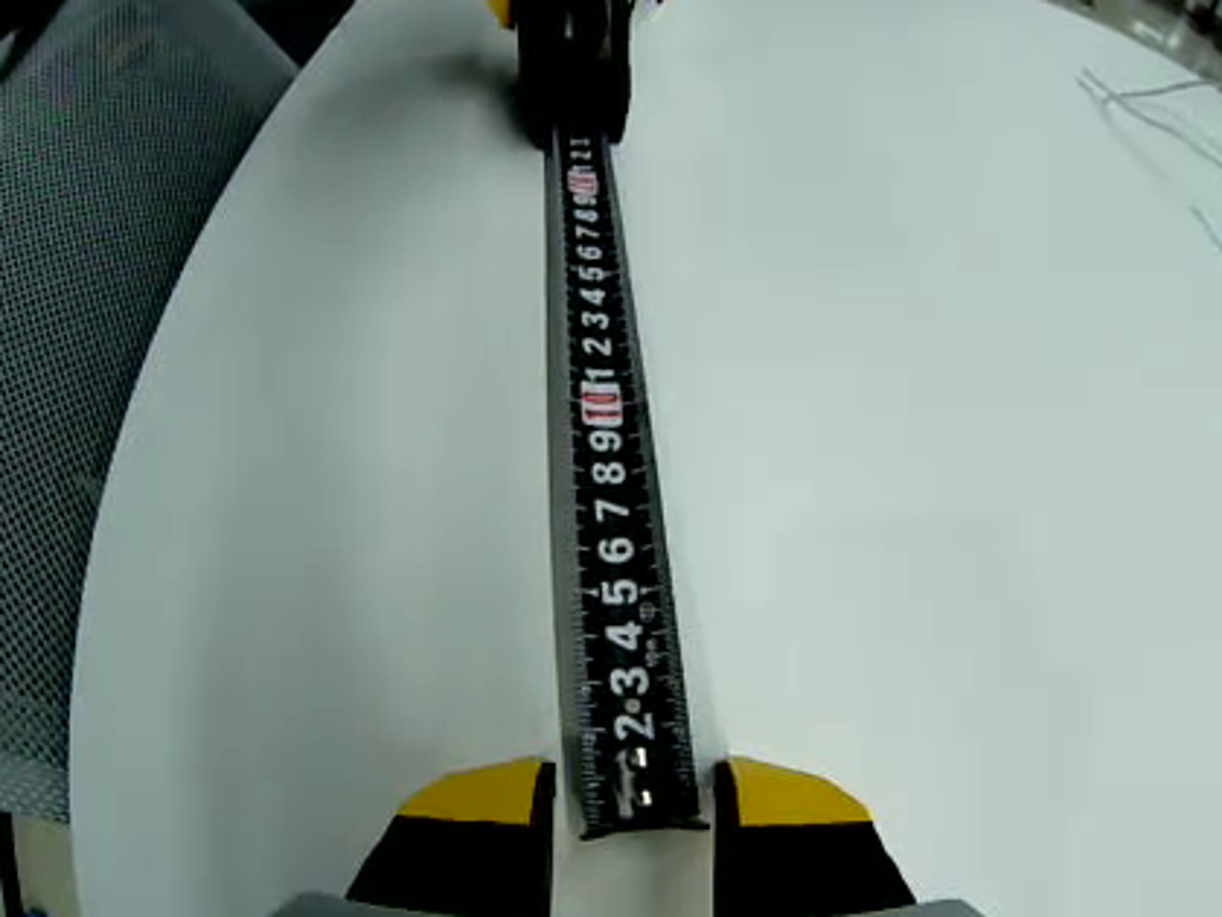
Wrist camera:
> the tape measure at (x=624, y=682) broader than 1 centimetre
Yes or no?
Yes.
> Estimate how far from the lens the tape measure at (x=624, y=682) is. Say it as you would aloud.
Thirteen centimetres.
